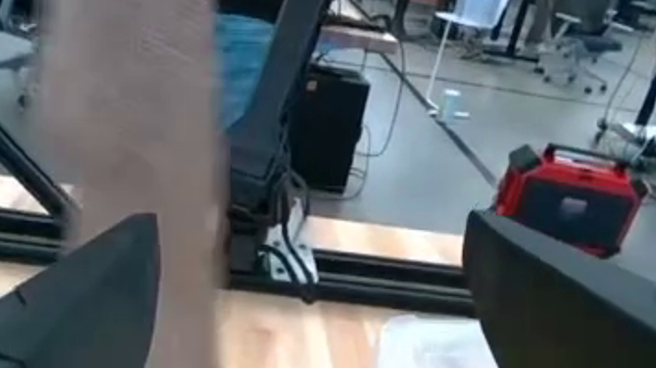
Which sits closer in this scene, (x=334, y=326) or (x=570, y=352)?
(x=570, y=352)

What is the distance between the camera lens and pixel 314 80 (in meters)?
2.420

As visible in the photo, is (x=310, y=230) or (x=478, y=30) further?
(x=478, y=30)

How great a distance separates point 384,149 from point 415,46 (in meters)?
1.973

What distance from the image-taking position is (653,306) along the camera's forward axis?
0.075 m

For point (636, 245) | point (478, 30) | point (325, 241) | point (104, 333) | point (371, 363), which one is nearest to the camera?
point (104, 333)

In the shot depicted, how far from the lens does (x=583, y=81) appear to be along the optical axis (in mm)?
4835

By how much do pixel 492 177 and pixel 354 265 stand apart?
8.471 feet

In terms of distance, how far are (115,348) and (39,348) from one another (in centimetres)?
2.2

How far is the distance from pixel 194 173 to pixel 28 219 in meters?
0.561

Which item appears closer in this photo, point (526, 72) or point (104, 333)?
point (104, 333)

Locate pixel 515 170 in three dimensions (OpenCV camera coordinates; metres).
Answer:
(0.736, -0.061, 2.478)

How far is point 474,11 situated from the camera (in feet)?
12.830

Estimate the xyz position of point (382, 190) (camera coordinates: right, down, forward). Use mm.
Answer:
(235, 24, 2734)

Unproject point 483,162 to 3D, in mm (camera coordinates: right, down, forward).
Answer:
(823, -121, 3314)

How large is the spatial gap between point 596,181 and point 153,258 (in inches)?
102.20

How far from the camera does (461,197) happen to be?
111.54 inches

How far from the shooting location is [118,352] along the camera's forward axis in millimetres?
81

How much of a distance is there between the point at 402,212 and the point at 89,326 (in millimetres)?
2542

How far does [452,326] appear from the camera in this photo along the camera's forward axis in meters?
0.385

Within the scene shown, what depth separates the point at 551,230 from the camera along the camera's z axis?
2.537 m

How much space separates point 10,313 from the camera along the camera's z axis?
64 mm

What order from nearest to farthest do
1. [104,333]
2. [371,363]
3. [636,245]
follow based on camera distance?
[104,333] < [371,363] < [636,245]
